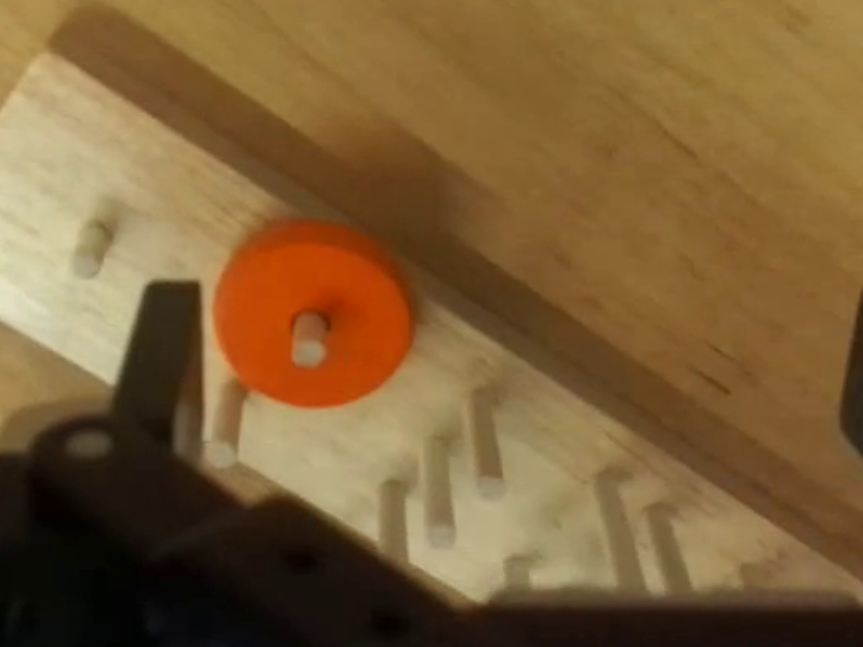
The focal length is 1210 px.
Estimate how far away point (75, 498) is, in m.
0.107
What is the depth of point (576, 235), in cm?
23.3
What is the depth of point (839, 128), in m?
0.221
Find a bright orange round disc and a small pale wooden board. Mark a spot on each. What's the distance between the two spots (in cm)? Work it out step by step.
Bright orange round disc: pixel (357, 313), depth ~ 21.4 cm
Small pale wooden board: pixel (60, 164), depth ~ 22.0 cm
Difference across the image ~ 6.0 cm
Depth difference = 22.0 - 21.4 = 0.6 cm
Distance = sqrt(difference across the image**2 + depth difference**2) = sqrt(6.0**2 + 0.6**2) = 6.0 cm
